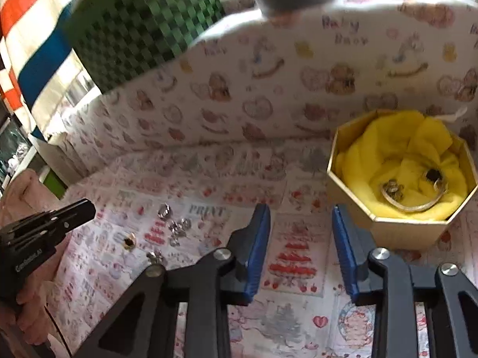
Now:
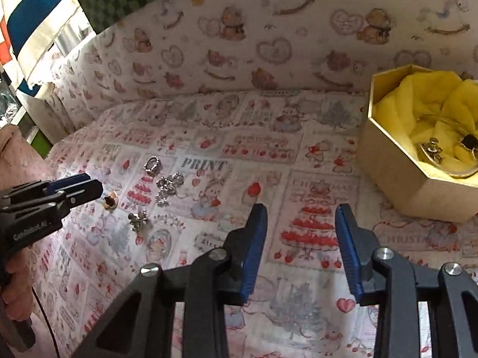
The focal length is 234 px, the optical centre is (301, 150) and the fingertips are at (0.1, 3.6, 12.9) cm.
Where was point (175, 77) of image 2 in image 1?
[177, 131]
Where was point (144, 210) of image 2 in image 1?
[159, 250]
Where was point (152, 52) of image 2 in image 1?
[154, 110]
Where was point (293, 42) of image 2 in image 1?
[272, 100]
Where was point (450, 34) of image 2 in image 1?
[410, 75]
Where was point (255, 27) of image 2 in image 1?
[238, 90]
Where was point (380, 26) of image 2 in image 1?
[344, 78]
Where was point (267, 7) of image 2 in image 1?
[246, 72]
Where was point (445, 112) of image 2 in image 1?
[411, 149]
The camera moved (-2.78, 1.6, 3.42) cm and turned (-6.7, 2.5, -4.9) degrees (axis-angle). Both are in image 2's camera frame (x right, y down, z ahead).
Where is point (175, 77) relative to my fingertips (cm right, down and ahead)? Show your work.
Same point in image 1: (177, 131)
Lens distortion: too large to triangulate
Depth ≈ 26.0 cm
Right of the camera ≈ -16.3 cm
Down from the camera ≈ -9.4 cm
Offset = (right, down, depth) - fingertips = (-16.3, -9.4, 26.0) - (0.1, 3.6, 12.9) = (-16.4, -13.0, 13.1) cm
If I closed now, would that point be between the fingertips? no
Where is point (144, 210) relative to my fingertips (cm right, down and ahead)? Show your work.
Same point in image 1: (159, 250)
Lens distortion: too large to triangulate
Depth ≈ 17.7 cm
Right of the camera ≈ -14.7 cm
Down from the camera ≈ 5.7 cm
Offset = (right, down, depth) - fingertips = (-14.7, 5.7, 17.7) - (0.1, 3.6, 12.9) = (-14.8, 2.1, 4.8) cm
If I closed now, would that point be between the fingertips? no
